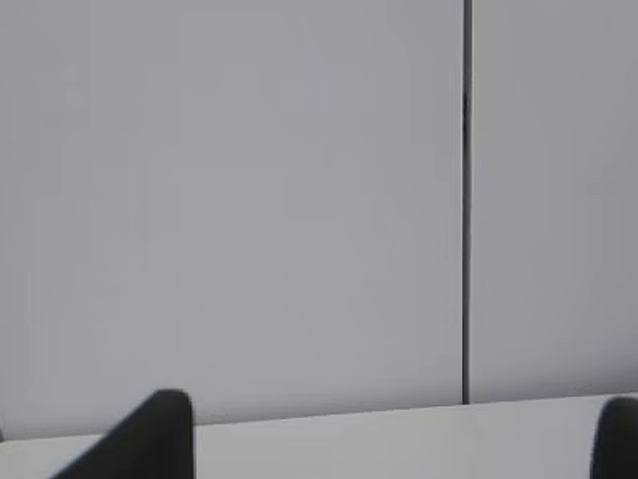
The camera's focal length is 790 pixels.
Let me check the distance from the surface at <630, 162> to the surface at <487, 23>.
My estimate is 167 millimeters.
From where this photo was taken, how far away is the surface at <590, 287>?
Roughly 666 millimeters.
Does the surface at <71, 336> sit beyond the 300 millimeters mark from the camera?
Yep.
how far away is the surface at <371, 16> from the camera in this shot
It's roughly 569 millimeters from the lens.
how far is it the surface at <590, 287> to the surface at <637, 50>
Straight line: 204 millimeters.
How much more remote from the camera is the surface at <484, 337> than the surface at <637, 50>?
Depth difference is 102 millimeters.
